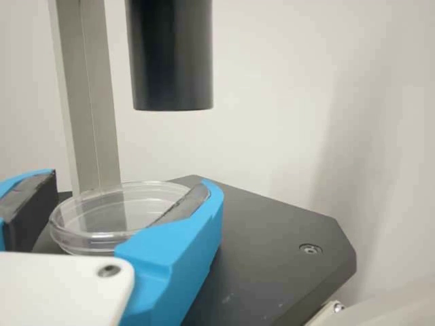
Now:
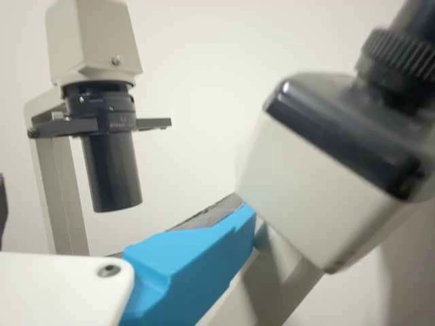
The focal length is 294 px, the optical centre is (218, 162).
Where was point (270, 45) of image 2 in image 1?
out of view
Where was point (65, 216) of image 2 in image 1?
[89, 63]
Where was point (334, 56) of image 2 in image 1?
out of view
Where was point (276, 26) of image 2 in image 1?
out of view
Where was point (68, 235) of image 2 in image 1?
[94, 94]
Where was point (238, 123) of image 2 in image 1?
out of view
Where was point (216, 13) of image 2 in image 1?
out of view
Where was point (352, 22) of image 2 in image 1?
out of view
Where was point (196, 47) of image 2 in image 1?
out of view
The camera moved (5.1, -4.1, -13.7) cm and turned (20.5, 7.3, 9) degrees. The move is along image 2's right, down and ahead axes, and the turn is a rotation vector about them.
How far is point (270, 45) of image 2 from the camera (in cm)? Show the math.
Match in image 1: out of view, so can't triangulate
Depth by eye ≈ 40.6 cm
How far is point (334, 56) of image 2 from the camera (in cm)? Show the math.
Match in image 1: out of view, so can't triangulate
Depth by eye ≈ 37.2 cm
